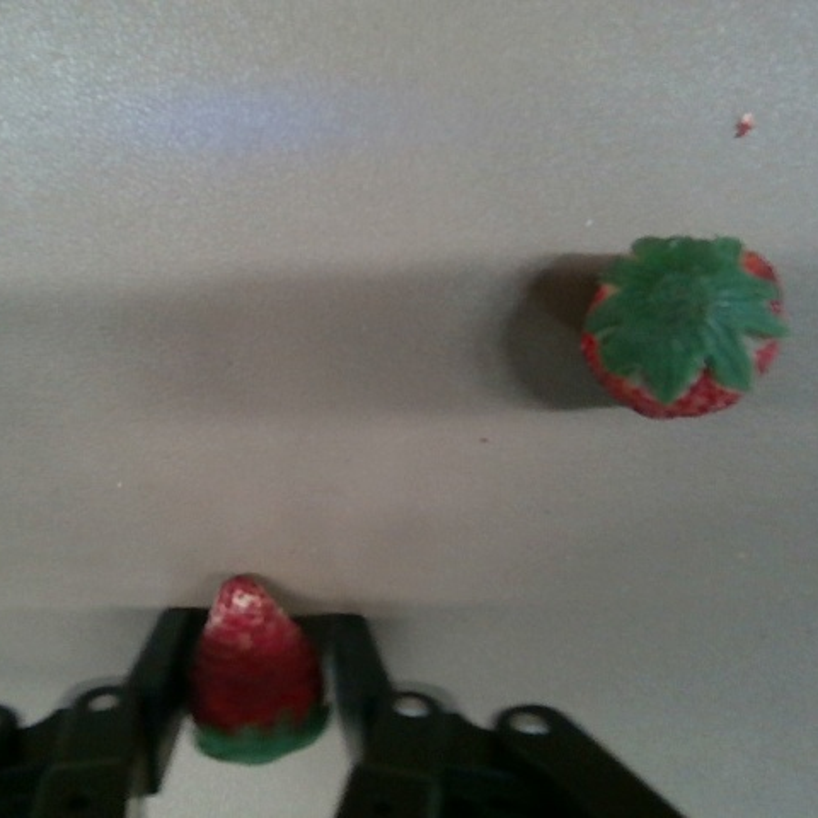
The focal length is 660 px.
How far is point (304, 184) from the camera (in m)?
0.125
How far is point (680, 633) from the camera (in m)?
0.150
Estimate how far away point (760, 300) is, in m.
0.103
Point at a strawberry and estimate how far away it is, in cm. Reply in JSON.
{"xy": [685, 322], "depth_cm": 10.5}
